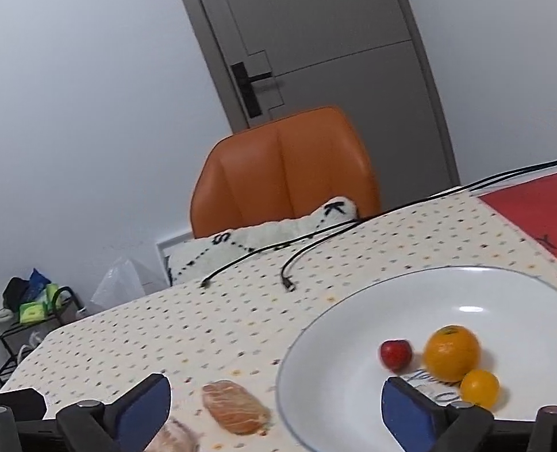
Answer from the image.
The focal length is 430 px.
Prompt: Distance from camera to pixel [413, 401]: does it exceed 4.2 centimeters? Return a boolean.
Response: true

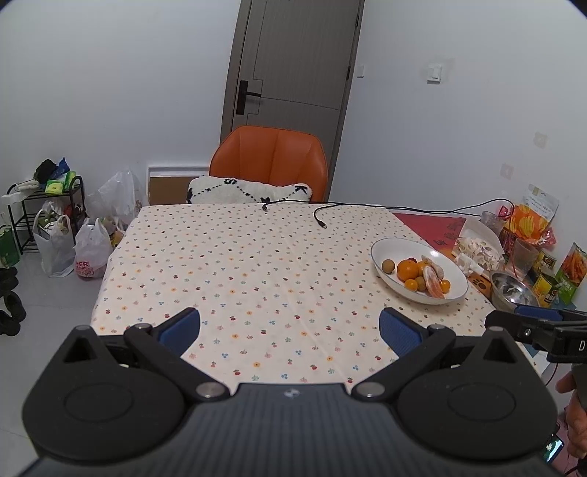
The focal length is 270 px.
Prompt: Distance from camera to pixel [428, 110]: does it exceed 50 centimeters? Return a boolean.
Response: true

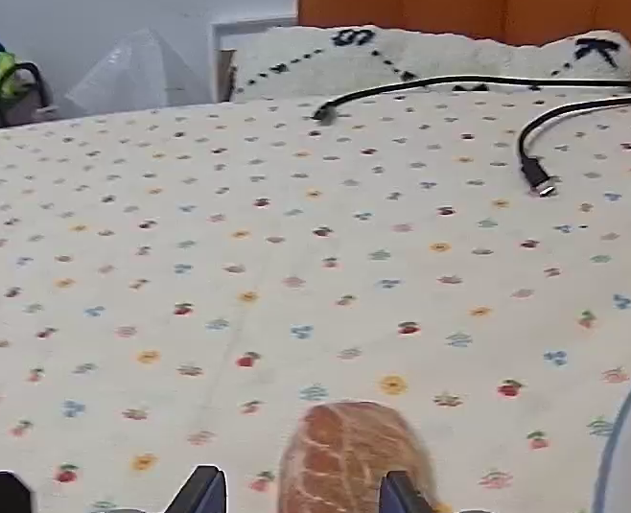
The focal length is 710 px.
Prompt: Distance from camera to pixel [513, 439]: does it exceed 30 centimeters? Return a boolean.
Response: false

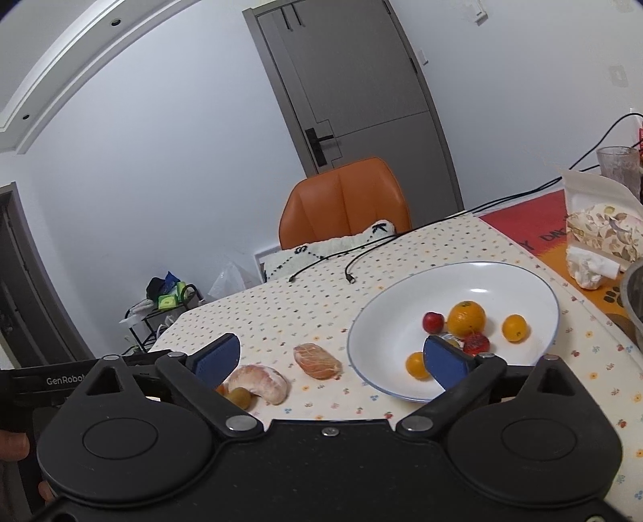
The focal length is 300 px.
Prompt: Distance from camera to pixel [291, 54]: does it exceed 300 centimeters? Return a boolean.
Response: false

